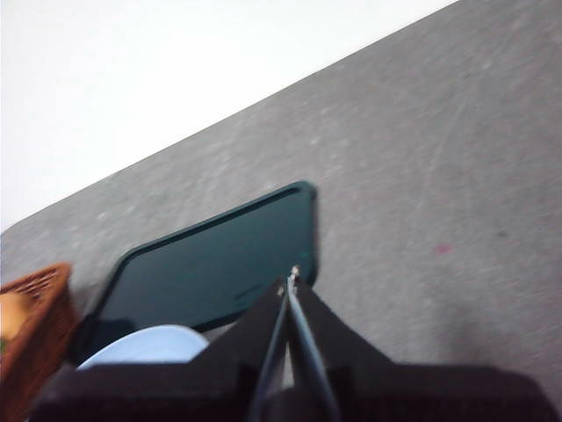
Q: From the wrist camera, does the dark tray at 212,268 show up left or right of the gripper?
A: left
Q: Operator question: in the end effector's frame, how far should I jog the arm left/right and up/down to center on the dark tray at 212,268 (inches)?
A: left: 2.9 in, down: 4.6 in
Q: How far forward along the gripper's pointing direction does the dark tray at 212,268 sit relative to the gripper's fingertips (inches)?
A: 8.9 in
